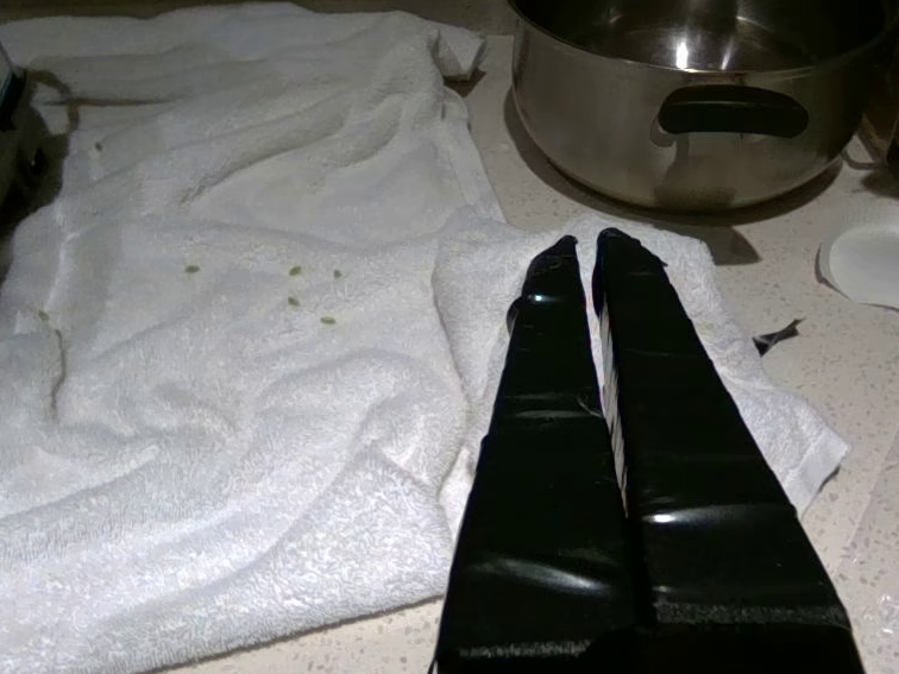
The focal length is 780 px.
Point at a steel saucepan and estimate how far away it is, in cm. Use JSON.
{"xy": [702, 43], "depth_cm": 59.8}
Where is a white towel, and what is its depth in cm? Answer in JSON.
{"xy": [250, 339], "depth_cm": 42.0}
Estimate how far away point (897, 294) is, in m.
0.45
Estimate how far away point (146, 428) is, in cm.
37.5
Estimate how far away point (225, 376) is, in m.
0.40
